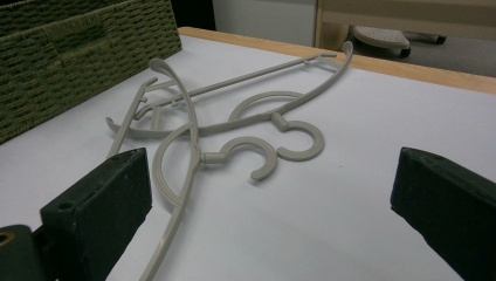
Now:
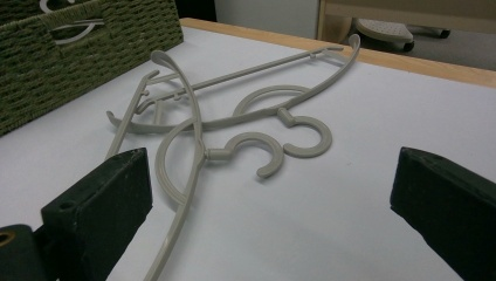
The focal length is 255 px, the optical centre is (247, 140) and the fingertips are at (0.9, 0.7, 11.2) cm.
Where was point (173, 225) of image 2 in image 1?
[168, 226]
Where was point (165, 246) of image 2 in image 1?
[160, 247]
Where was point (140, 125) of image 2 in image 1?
[139, 131]
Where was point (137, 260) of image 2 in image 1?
[134, 260]
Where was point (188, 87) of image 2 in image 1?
[185, 93]
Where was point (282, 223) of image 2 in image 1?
[275, 224]
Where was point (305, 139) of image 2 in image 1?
[299, 143]
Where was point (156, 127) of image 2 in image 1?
[153, 132]
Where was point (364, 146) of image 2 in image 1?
[356, 150]
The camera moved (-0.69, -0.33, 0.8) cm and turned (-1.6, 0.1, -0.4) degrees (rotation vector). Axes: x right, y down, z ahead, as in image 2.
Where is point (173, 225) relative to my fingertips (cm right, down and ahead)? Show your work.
Same point in image 1: (168, 226)
Lens distortion: small
Corrected for the turn = (168, 226) rotated by (1.6, -0.1, 0.4) degrees = (168, 218)
Disparity in y = 218 - 225 = -7 px, too small to triangulate
Estimated depth: about 21.9 cm
Right of the camera = (x - centre x) * depth / focal length = (173 - 247) * 21.9 / 255 = -6.4 cm
Down from the camera = (y - centre y) * depth / focal length = (225 - 140) * 21.9 / 255 = 7.3 cm
Offset = (right, down, depth) - fingertips = (-6.4, 7.3, 21.9) - (0.9, 0.7, 11.2) = (-7.3, 6.6, 10.7) cm
Between the fingers? no
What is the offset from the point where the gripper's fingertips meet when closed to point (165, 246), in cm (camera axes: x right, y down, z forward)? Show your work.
Same point in image 1: (160, 247)
Lens distortion: small
Corrected for the turn = (160, 247) rotated by (1.6, -0.1, 0.4) degrees = (160, 238)
Disparity in y = 238 - 246 = -8 px, too small to triangulate
Estimated depth: about 20.7 cm
Right of the camera = (x - centre x) * depth / focal length = (165 - 247) * 20.7 / 255 = -6.7 cm
Down from the camera = (y - centre y) * depth / focal length = (246 - 140) * 20.7 / 255 = 8.6 cm
Offset = (right, down, depth) - fingertips = (-6.7, 8.6, 20.7) - (0.9, 0.7, 11.2) = (-7.6, 7.9, 9.5) cm
Between the fingers? no
